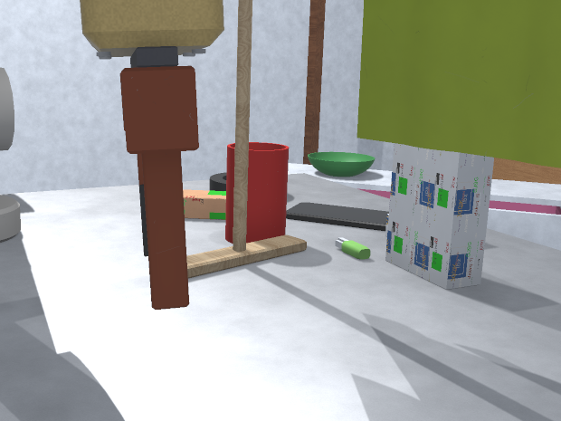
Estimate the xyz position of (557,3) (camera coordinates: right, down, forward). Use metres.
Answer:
(0.173, -0.129, 0.440)

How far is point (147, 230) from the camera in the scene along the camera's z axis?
0.23 metres

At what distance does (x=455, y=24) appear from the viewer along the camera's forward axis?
49.4cm

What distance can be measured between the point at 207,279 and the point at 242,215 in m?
0.08

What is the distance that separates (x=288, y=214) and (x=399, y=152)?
0.23m

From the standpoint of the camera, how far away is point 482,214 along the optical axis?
2.053 ft

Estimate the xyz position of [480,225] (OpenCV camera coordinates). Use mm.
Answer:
(179, 14, 628)

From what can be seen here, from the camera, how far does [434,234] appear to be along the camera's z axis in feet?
2.08

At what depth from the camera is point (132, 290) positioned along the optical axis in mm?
593

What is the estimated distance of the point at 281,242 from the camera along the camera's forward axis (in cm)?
71.6

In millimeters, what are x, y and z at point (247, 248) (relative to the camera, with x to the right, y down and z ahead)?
(-33, 38, 688)

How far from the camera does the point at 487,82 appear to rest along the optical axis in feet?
1.59

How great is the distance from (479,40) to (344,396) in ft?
0.84

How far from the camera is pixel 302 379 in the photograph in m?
0.44

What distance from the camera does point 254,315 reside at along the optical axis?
1.797 ft

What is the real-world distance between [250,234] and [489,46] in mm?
338
